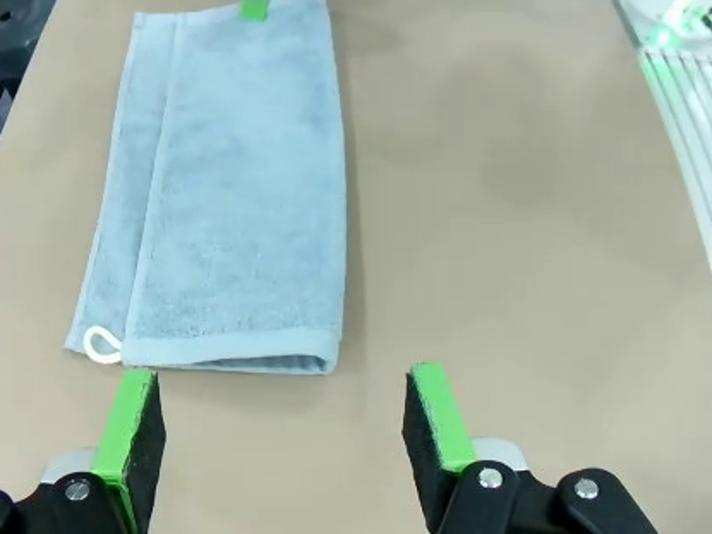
What distance separates the stool at x=11, y=21 from the camera?
=> 119.9 cm
I'd like the distance from the camera to the spot at pixel x=211, y=133.
=> 48.1 cm
Report the point-to-point distance between the spot at pixel x=484, y=529 and the stool at x=11, y=21.
=> 149.7 cm
How far back from the lens is the spot at pixel x=259, y=169?
=> 46.7 cm
which is nearer, the spot at pixel x=42, y=450 or the spot at pixel x=518, y=237
=> the spot at pixel x=42, y=450
what is distance between the spot at pixel x=330, y=193 and the spot at pixel x=150, y=303
=> 15.3 cm
What's the camera depth reading for the spot at pixel x=484, y=529?
=> 9.0 cm
